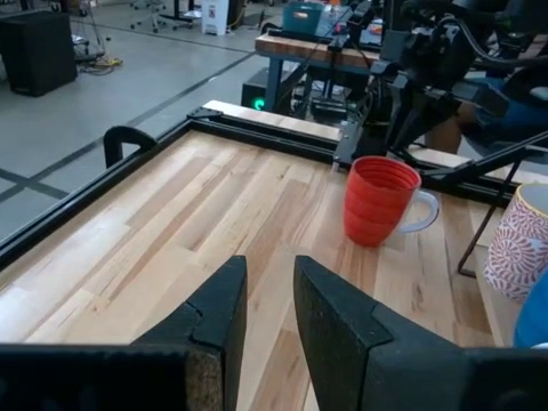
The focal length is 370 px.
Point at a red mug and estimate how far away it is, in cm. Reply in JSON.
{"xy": [369, 226], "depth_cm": 48.1}
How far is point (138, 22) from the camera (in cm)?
557.2
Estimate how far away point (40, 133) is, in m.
2.597
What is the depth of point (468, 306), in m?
0.440
